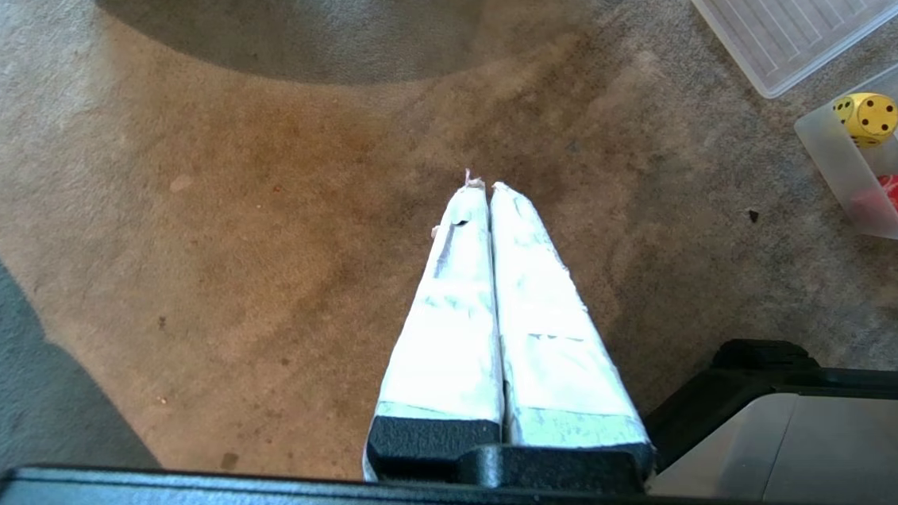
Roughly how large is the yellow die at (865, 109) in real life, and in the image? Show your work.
Physical span ≈ 6.1 cm
Edge pixels: (855, 94), (885, 139)
Span in the image = √((885 − 855)² + (139 − 94)²) = 54 px
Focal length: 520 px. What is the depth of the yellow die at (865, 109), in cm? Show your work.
Distance = focal length × physical span ÷ span in the image = 520 × 6.1 ÷ 54 = 58.7 cm
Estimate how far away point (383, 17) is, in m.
0.647
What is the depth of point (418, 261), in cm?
63.4
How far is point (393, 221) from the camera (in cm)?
63.7
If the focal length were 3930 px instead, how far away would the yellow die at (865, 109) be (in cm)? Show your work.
Distance = focal length × physical span ÷ span in the image = 3930 × 6.1 ÷ 54 = 443.9 cm
